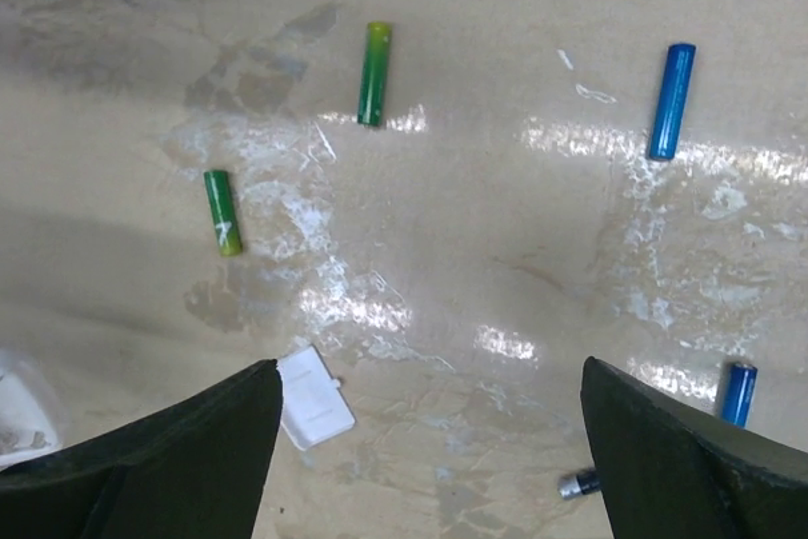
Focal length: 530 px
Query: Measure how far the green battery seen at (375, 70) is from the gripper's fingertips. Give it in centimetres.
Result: 14.8 cm
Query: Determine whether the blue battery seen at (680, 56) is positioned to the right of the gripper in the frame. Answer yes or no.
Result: yes
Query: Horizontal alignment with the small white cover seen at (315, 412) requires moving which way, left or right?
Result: left
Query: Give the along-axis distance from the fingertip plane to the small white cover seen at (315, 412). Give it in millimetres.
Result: 53 mm
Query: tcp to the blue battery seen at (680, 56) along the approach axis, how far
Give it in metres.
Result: 0.120 m
